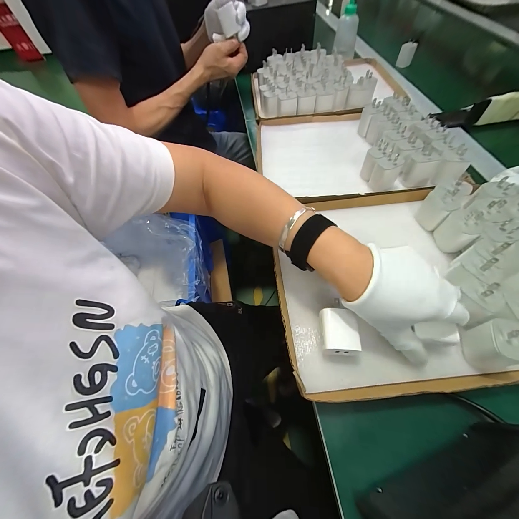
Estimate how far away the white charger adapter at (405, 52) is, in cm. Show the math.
Edge pixels: (412, 40), (400, 68)
Actual size ≈ 8.9 cm
Size in the image = √((412 − 400)² + (68 − 40)²) = 30 px
Focal length ≈ 230 px
Distance = focal length × actual size ÷ size in the image = 230 × 8.9 ÷ 30 = 68.2 cm
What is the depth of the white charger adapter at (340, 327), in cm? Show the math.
Edge pixels: (337, 299), (337, 354)
Actual size ≈ 6.4 cm
Size in the image = 354 − 299 = 55 px
Distance = focal length × actual size ÷ size in the image = 230 × 6.4 ÷ 55 = 26.8 cm
